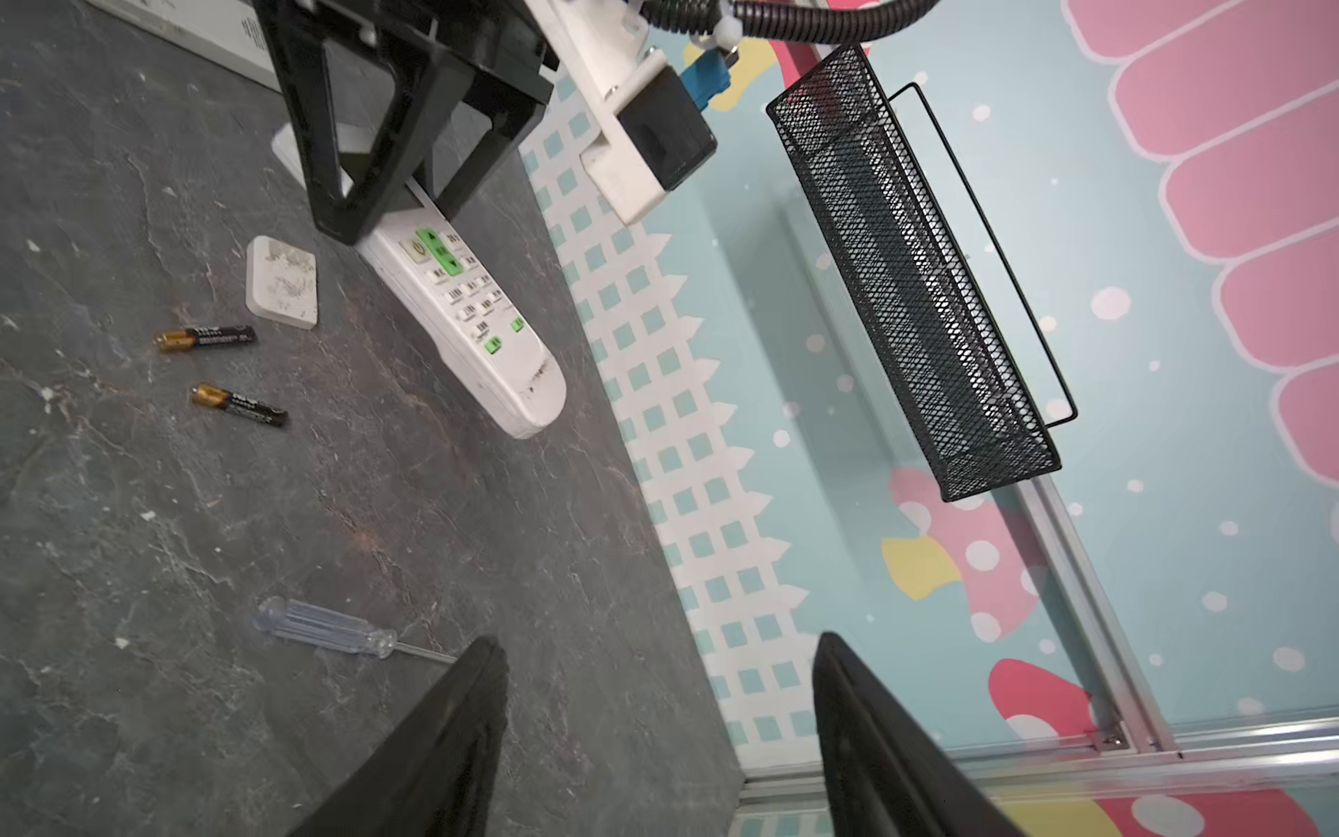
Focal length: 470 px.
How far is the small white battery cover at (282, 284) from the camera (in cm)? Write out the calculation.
True size: about 5.7 cm
Edge pixels: (282, 241), (282, 322)
Size in pixels = 322 - 241 = 81 px
Distance = focal length * true size / size in pixels = 470 * 5.7 / 81 = 33.1 cm
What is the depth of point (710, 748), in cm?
56.5
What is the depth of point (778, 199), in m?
0.60
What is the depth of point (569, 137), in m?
0.71
